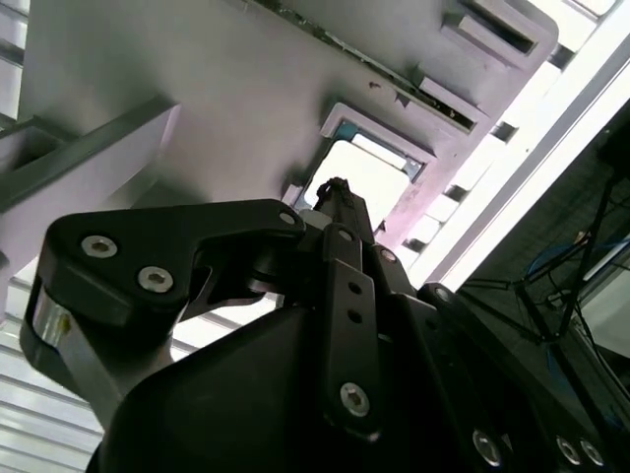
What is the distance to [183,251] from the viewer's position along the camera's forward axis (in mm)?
85

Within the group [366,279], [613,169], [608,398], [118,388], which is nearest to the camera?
[118,388]

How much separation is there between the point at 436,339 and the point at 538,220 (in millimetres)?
1225

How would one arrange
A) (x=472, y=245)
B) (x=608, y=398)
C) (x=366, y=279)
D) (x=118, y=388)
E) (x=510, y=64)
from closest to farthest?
1. (x=118, y=388)
2. (x=366, y=279)
3. (x=510, y=64)
4. (x=472, y=245)
5. (x=608, y=398)

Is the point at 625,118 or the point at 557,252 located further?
the point at 557,252

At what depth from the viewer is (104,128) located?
0.151 metres

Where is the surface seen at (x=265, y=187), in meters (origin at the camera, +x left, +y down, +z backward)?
(0.027, -0.025, -0.217)

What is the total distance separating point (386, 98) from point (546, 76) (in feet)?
0.252

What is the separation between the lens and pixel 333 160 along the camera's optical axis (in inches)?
7.49

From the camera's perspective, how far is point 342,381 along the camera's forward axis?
0.067m

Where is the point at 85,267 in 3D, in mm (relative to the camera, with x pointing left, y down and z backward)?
(41, 6, -69)

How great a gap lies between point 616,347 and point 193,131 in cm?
147.4

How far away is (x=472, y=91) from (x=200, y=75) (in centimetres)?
13.1

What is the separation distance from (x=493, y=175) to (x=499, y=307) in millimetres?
1167

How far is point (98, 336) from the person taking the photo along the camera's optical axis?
71mm

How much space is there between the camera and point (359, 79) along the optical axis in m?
0.184

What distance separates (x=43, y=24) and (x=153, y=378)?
0.198 metres

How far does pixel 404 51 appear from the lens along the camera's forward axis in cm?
17.7

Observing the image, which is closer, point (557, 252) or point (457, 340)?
point (457, 340)

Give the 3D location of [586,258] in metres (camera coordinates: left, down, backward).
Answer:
(-0.682, 0.063, -0.966)

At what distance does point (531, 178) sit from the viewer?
0.211 metres

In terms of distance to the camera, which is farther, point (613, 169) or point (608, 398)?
point (613, 169)

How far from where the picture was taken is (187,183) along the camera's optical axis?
21.8cm
